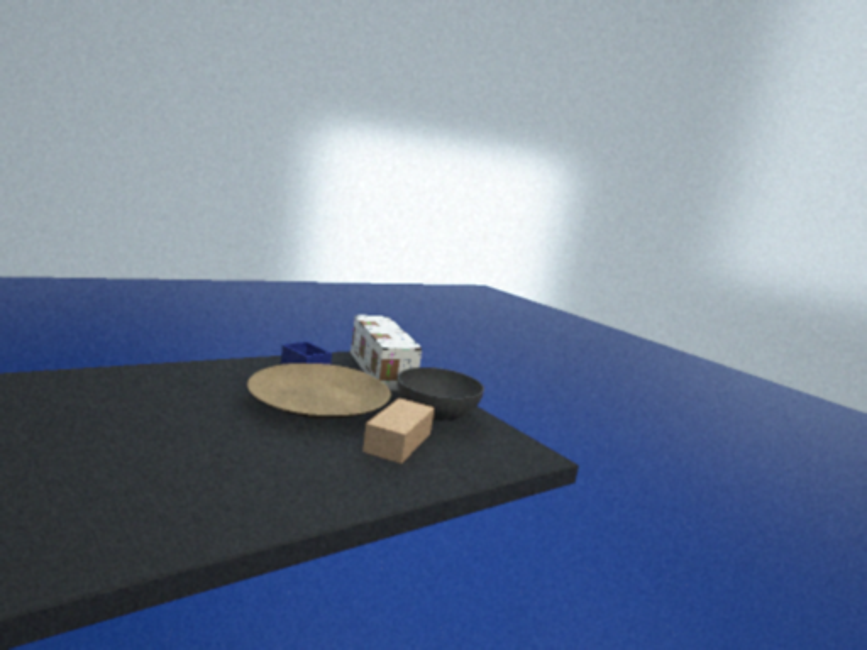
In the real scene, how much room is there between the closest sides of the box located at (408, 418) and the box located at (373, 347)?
13.3 cm

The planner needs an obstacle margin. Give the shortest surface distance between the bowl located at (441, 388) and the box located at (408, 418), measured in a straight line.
2.3 cm

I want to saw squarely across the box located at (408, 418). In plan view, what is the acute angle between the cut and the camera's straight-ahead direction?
70 degrees

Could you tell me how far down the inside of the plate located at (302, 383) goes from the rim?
2.2 cm

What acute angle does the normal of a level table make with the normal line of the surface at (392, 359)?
90 degrees

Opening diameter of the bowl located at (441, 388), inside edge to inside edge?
13.0 cm

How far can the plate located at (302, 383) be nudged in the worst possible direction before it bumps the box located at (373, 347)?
1.2 cm

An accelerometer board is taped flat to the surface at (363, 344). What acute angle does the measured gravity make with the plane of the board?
0 degrees

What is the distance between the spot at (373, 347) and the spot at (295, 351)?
13.0 cm

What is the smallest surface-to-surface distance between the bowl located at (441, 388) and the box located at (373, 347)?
1.7 cm

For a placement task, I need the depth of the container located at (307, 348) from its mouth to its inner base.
3.3 cm

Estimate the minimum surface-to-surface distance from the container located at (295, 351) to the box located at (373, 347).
6.2 cm

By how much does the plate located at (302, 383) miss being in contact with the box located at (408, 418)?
2.2 cm

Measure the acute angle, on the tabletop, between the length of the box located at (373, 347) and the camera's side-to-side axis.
69 degrees

